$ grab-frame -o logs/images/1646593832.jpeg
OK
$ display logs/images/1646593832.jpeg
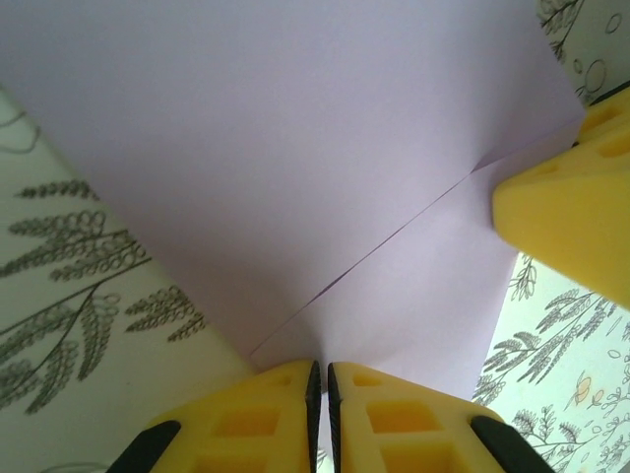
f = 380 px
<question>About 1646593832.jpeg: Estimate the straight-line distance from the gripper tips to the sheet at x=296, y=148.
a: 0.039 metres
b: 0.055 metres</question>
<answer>b</answer>
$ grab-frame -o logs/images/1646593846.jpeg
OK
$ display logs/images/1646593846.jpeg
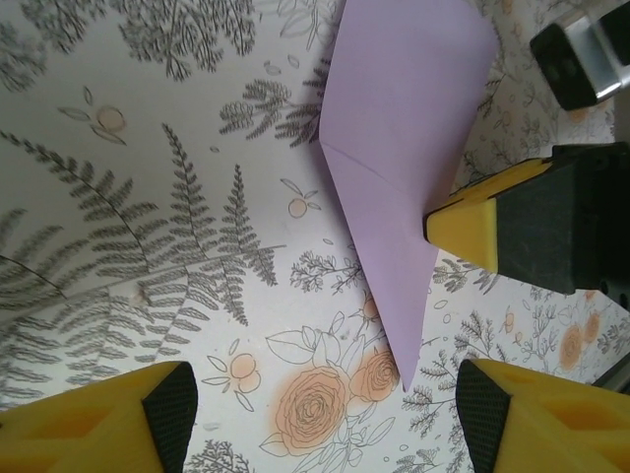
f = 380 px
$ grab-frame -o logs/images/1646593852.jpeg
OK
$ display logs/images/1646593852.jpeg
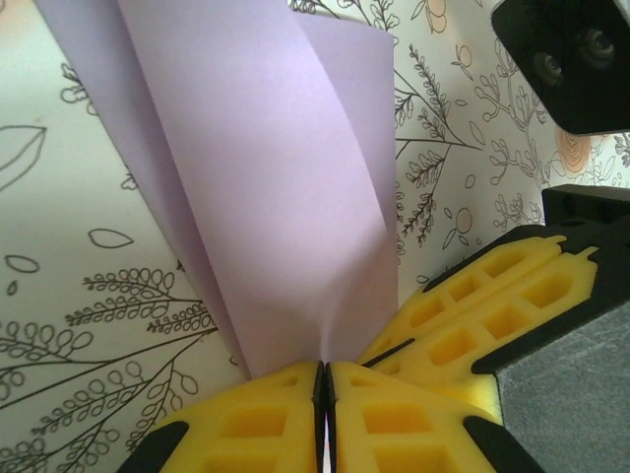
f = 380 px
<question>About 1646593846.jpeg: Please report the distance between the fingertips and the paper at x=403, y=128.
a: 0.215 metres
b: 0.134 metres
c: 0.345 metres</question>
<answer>b</answer>
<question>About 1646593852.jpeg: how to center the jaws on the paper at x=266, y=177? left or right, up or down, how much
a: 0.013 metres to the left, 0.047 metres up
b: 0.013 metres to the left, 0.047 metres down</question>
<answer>a</answer>
